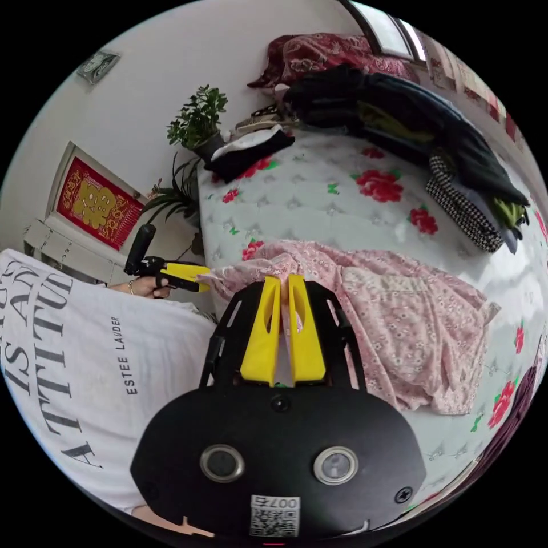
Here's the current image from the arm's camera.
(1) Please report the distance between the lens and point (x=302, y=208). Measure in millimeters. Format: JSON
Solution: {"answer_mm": 357}
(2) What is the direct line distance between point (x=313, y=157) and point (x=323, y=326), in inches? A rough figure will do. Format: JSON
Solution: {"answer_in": 21}
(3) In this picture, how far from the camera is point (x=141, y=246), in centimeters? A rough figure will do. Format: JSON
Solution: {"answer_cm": 22}
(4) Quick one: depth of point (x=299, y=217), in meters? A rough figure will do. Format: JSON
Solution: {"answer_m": 0.35}
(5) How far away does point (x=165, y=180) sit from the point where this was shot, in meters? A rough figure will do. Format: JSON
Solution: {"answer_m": 0.81}
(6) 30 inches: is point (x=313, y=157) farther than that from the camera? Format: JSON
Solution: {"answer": false}
